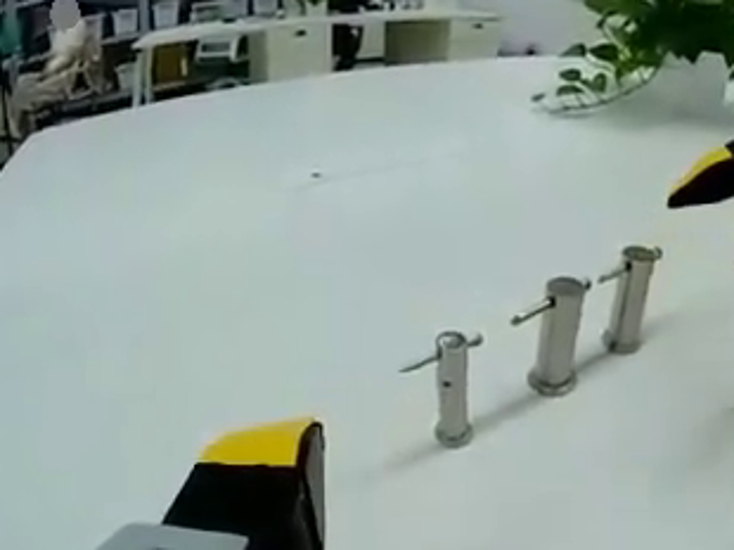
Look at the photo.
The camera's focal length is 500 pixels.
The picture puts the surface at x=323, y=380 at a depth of 28.3 cm.
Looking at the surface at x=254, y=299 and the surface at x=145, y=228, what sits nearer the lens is the surface at x=254, y=299.
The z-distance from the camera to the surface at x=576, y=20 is 279.4 cm.
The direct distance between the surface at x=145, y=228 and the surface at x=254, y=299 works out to 18.4 cm.
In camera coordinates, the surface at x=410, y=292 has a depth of 34.8 cm.
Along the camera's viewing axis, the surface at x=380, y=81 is 97.2 cm out.
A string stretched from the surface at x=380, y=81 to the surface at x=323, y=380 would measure 82.2 cm.
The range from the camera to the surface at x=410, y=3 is 352.2 cm.
